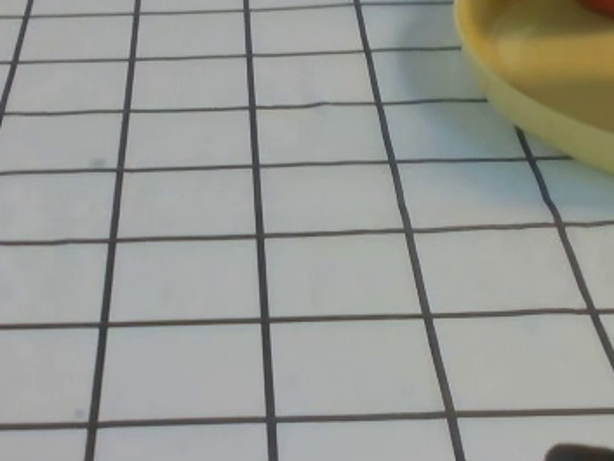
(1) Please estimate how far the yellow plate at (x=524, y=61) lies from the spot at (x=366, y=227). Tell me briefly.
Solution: Approximately 4.9 inches.
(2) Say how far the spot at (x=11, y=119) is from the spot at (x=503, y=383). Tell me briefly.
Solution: Around 8.7 inches, point to point.
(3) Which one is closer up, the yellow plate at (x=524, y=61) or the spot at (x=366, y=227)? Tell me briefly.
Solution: That's the spot at (x=366, y=227).
